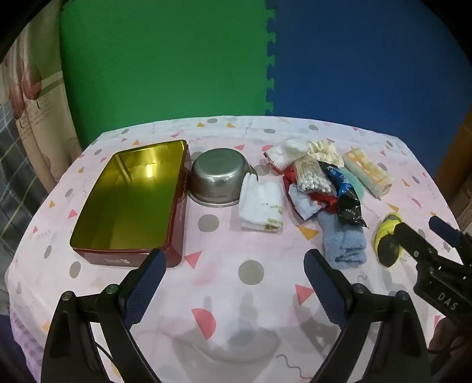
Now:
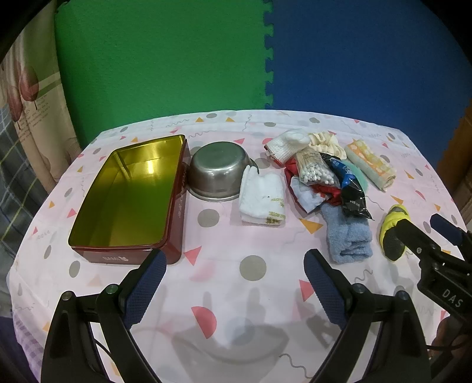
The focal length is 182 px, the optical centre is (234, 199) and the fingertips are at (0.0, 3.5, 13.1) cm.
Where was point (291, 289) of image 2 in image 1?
[289, 292]
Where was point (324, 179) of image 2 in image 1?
[322, 188]
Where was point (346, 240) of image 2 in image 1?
[341, 247]
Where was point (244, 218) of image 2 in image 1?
[243, 224]
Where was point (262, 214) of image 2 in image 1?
[261, 221]
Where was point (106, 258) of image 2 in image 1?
[108, 260]
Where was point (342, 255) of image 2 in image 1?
[337, 261]
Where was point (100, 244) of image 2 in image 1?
[101, 246]
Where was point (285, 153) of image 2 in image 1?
[284, 161]
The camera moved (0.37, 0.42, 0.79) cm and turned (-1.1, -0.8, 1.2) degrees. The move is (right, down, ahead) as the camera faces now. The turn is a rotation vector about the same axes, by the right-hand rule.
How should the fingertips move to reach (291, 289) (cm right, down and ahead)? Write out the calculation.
Same point in image 1: (289, 292)
Lens distortion: too large to triangulate
Depth by eye ≈ 18.0 cm
Right of the camera ≈ 6.4 cm
Down from the camera ≈ 10.1 cm
Offset = (right, down, depth) - fingertips = (6.4, 10.1, 18.0) - (0.0, 3.5, 13.1) = (6.4, 6.6, 4.9) cm
Between the fingers? no
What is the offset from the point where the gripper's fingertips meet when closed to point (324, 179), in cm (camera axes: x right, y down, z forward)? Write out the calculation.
Same point in image 1: (322, 188)
Lens distortion: small
With the camera's turn undone = (322, 188) rotated by (1.1, 0.8, -1.2) degrees = (325, 183)
Shift in y = 183 - 179 = 4 px, too small to triangulate
Depth by eye ≈ 23.1 cm
Right of the camera ≈ 12.6 cm
Down from the camera ≈ -2.8 cm
Offset = (right, down, depth) - fingertips = (12.6, -2.8, 23.1) - (0.0, 3.5, 13.1) = (12.6, -6.3, 10.0) cm
Between the fingers? no
